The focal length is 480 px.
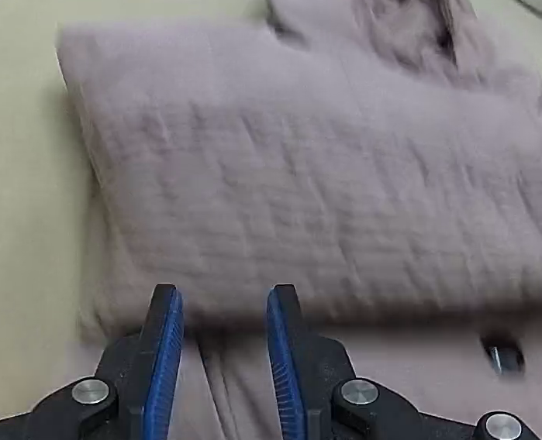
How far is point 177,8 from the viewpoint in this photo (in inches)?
12.58

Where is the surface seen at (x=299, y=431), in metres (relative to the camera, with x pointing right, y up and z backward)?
(0.005, -0.035, -0.073)

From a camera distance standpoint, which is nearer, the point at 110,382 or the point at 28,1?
the point at 110,382

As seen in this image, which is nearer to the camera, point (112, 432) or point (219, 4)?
point (112, 432)

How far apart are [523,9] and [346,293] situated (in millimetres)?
682

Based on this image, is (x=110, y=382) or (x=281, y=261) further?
(x=281, y=261)

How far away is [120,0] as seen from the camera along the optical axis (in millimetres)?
310

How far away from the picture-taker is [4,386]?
111 millimetres

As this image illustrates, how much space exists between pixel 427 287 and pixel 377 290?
21mm

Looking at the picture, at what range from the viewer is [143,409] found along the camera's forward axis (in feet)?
0.244

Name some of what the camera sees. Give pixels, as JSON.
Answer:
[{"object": "mauve hooded puffer coat", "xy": [392, 207]}]

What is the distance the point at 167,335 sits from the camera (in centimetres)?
9.6

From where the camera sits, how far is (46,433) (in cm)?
6.4

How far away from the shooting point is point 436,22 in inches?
12.22

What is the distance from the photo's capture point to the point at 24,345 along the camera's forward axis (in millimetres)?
122

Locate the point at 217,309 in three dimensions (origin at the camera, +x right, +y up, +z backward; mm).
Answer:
(-16, -27, -143)

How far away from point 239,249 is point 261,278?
0.012 metres
